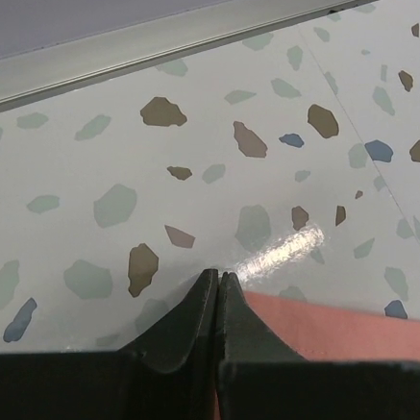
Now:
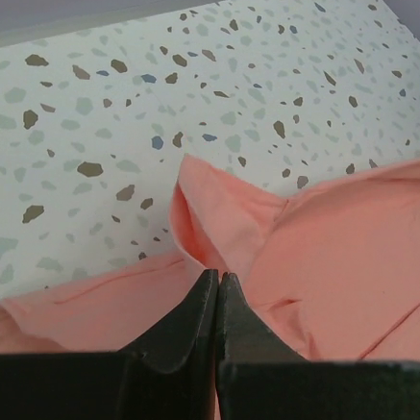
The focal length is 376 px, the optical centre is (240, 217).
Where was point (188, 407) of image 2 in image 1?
on the gripper
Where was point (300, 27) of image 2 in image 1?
out of view
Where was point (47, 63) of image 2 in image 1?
[184, 120]
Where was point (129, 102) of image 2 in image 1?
[341, 213]
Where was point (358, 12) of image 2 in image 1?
out of view
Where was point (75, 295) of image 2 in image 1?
out of view
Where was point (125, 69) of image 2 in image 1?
[335, 130]
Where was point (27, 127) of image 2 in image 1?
[135, 291]
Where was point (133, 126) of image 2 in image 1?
[349, 277]
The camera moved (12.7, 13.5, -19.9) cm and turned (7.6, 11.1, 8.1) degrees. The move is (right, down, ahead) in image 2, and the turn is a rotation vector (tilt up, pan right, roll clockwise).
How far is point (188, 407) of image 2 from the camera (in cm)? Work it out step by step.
Match in image 1: it moves with the camera, so can't triangulate
Depth by eye ~ 5.5 cm
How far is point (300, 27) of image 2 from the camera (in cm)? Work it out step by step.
Match in image 1: out of view, so can't triangulate
Depth by eye ~ 53.7 cm
